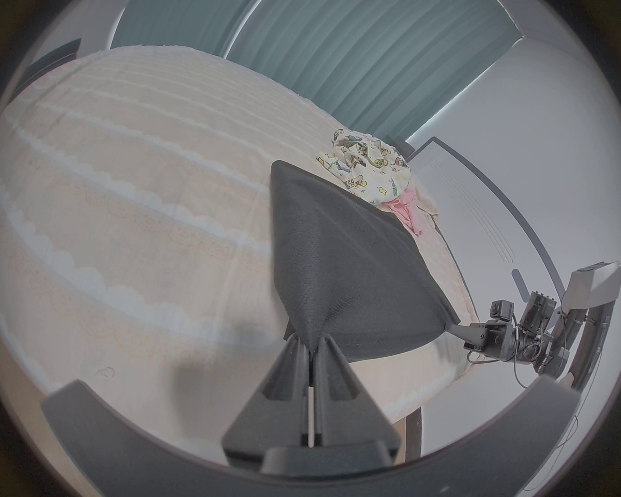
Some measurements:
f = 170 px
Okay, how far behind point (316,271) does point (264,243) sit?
33 mm
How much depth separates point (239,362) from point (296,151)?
201 mm
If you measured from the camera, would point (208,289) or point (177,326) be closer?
point (177,326)
